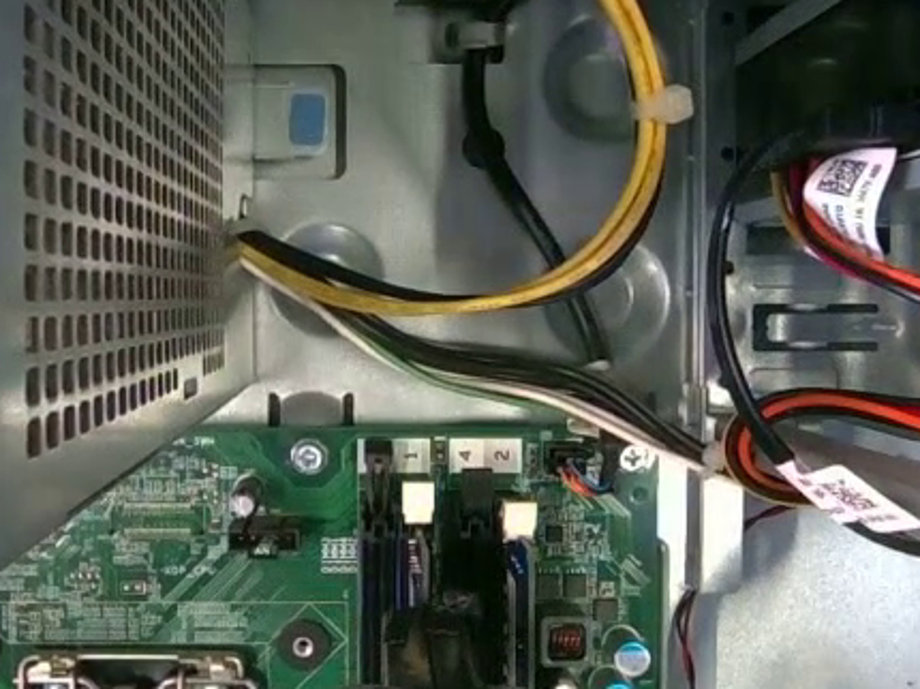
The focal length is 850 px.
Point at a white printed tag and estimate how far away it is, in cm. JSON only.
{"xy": [848, 185], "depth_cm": 13.1}
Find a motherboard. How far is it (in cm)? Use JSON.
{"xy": [242, 570], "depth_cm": 19.1}
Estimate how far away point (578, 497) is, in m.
0.191
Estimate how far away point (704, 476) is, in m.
0.180
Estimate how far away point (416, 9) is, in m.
0.199
